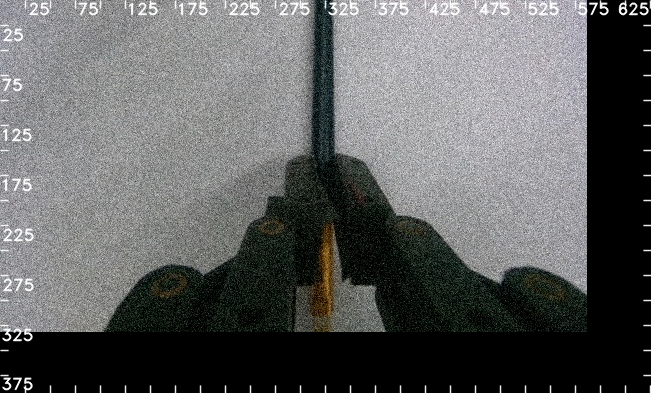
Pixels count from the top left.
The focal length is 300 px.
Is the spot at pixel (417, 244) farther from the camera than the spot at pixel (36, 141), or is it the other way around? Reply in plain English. The spot at pixel (36, 141), I'd say.
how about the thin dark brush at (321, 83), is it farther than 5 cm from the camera Yep.
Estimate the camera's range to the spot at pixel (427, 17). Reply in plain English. The depth is 11.0 cm.
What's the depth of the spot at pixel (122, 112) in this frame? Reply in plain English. That's 10.3 cm.
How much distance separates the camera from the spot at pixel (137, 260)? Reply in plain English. That's 10.4 cm.
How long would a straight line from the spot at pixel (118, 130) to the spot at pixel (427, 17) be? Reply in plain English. Estimated: 11.8 cm.
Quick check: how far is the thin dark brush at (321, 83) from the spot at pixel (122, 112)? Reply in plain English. Approximately 7.0 cm.
